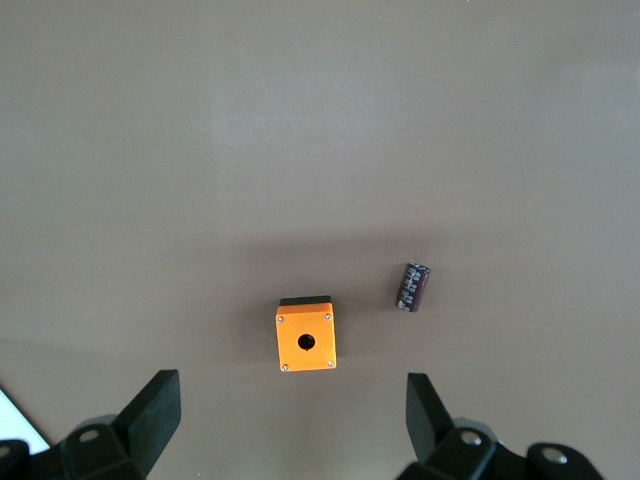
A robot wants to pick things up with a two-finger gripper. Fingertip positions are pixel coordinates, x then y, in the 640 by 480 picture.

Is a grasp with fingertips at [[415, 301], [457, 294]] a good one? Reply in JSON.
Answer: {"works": false, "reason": "finger_hits_object"}

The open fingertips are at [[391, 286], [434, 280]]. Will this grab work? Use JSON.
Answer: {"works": true}

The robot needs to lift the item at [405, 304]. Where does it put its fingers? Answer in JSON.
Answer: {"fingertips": [[394, 280], [427, 290]]}

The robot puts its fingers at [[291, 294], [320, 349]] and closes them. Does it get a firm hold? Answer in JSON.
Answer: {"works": false, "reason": "finger_hits_object"}

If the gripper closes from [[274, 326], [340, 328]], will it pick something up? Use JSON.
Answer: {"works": true}

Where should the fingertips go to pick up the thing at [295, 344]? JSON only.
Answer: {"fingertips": [[273, 334], [340, 329]]}

